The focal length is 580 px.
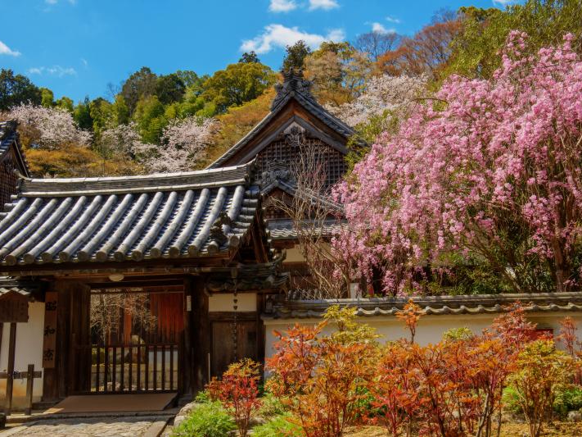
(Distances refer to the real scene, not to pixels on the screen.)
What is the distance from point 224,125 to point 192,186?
3018 centimetres

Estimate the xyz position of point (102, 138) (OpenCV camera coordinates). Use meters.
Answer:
(-14.27, -6.08, 43.92)

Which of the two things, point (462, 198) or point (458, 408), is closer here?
point (458, 408)

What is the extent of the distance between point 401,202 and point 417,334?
3.53 m

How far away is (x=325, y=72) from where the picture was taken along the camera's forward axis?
40.1 metres

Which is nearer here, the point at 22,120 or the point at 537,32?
the point at 537,32

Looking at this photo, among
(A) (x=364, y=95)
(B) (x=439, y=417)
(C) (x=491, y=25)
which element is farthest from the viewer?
(A) (x=364, y=95)

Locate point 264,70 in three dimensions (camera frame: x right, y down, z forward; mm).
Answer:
(-2304, -13056, 50799)

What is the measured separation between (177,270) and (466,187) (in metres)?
6.20

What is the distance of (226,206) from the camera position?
1041 cm

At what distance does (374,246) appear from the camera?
46.5 feet

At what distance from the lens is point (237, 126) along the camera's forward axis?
38.6 meters

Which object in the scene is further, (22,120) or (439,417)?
(22,120)

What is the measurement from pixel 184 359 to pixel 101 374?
9.19m

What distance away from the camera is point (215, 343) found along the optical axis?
9.58 meters

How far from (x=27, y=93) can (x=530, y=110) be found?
175 ft

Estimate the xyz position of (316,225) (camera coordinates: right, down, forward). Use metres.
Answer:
(0.74, 0.21, 16.80)

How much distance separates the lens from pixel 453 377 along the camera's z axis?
15.7ft

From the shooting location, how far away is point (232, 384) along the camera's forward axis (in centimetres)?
645

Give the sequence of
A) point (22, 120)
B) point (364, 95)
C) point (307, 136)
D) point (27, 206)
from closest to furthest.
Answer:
point (27, 206)
point (307, 136)
point (364, 95)
point (22, 120)

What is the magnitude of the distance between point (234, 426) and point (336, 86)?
3579 centimetres

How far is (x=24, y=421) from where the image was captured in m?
8.87

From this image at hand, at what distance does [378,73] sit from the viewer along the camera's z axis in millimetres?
40272
